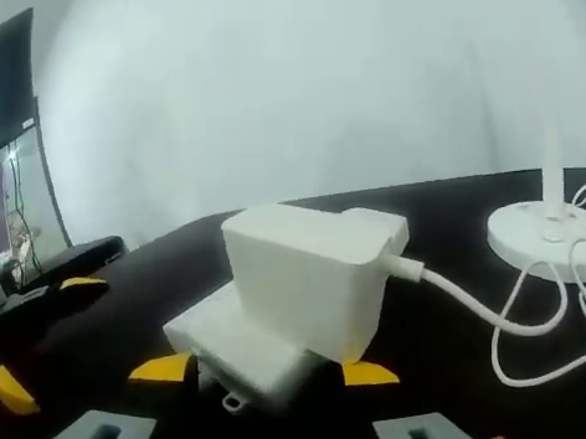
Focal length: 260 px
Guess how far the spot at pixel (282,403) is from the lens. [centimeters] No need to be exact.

9 cm

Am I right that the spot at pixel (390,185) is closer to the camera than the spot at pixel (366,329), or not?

No

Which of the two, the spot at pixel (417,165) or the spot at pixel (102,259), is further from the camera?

The spot at pixel (102,259)

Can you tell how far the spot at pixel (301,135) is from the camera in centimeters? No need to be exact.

56 cm

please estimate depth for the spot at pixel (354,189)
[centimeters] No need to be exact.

55 cm

